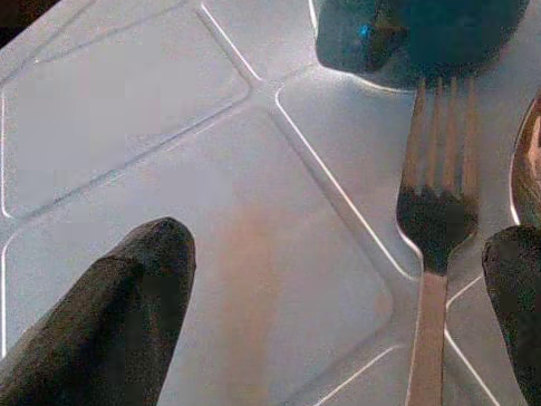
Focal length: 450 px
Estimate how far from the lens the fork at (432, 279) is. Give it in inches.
4.3 in or so.
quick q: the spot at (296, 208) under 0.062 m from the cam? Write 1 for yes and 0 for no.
0
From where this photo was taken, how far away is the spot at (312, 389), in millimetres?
Looks like 100 mm.
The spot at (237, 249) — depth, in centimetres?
Somewhere near 13.0 cm.
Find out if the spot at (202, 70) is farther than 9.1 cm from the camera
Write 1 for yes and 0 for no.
1
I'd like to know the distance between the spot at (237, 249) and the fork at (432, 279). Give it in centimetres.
About 5.4 cm apart.
